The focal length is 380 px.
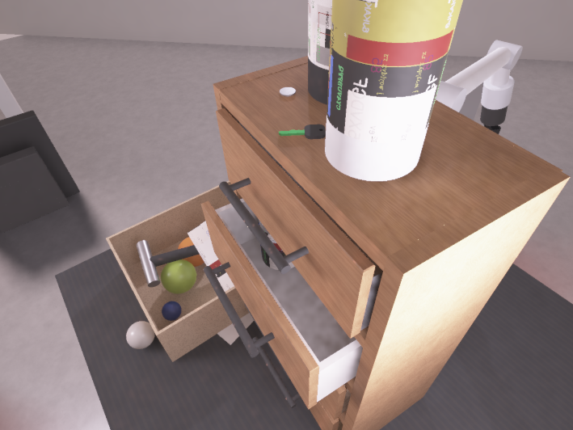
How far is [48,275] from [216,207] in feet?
4.241

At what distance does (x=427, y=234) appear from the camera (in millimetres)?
285

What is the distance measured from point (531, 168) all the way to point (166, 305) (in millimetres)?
731

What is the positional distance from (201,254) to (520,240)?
0.627 meters

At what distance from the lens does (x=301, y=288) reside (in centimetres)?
56.3

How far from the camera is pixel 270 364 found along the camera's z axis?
691mm

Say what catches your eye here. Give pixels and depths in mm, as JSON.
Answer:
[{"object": "key", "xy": [308, 132], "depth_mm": 379}, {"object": "ball", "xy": [171, 310], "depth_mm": 819}]

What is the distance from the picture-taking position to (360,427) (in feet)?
1.837

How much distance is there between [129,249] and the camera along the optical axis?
92.3 centimetres

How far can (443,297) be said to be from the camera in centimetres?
35.0

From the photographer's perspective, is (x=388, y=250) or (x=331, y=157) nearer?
(x=388, y=250)

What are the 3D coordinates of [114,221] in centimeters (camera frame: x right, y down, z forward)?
(-94.5, 3.4, 205.9)

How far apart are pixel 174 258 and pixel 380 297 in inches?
25.39

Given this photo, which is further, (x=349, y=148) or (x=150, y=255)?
(x=150, y=255)

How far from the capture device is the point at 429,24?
23.9 centimetres

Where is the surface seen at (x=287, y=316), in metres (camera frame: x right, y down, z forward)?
(0.001, 0.117, 0.432)

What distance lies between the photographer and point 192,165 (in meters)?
2.380
